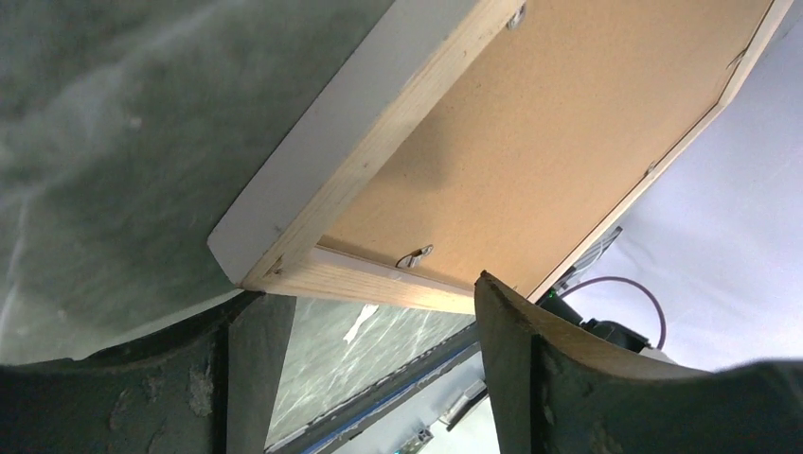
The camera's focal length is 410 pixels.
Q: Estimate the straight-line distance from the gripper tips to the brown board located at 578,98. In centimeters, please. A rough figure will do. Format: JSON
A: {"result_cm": 14}
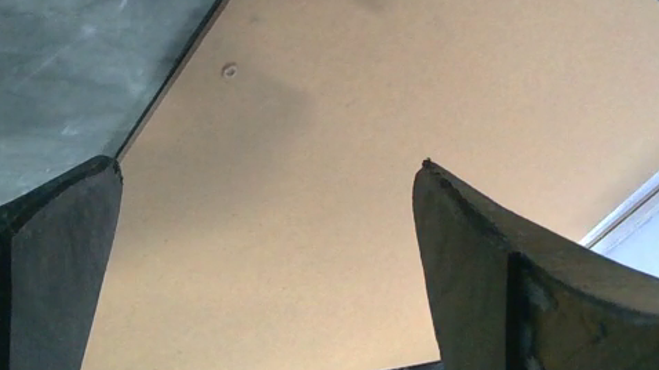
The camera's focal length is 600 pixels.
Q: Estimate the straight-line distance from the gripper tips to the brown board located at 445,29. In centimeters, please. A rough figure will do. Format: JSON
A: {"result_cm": 10}
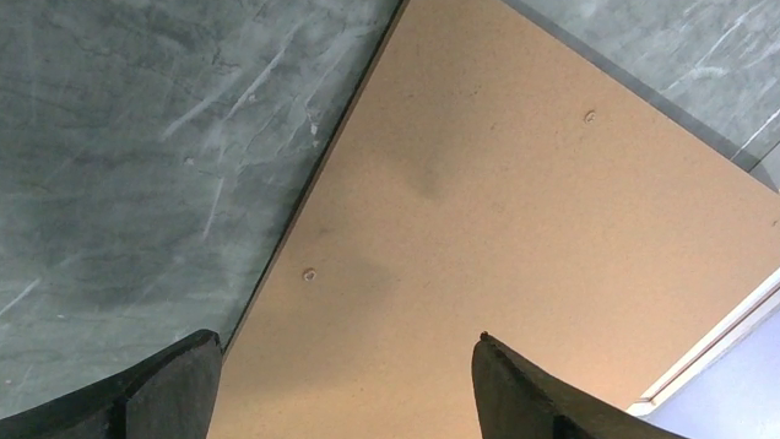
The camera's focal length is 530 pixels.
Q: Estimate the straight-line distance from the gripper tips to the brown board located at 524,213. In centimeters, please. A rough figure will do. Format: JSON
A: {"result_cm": 10}
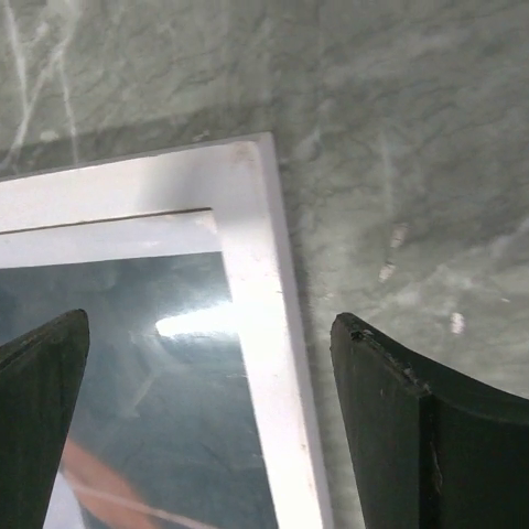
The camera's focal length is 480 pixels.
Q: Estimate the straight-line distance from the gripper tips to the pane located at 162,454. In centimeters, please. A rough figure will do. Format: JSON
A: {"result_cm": 12}
